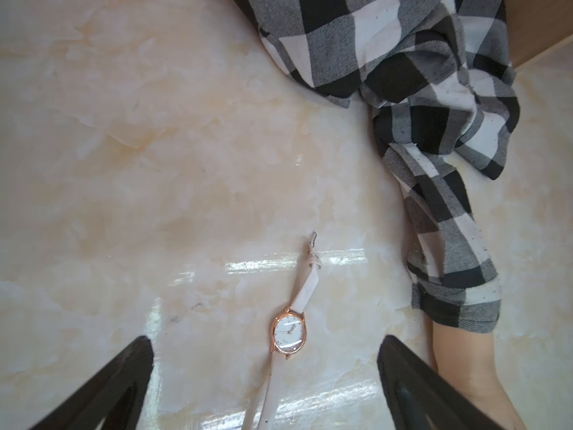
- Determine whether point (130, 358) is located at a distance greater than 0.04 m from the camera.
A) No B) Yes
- B)
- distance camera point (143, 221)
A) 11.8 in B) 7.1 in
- B)
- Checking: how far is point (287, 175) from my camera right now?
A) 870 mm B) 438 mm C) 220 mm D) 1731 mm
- C)
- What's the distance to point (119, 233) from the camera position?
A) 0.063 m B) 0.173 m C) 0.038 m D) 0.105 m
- B)
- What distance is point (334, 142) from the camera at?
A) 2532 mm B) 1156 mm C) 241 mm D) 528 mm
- C)
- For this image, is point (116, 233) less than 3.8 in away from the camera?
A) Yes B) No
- B)
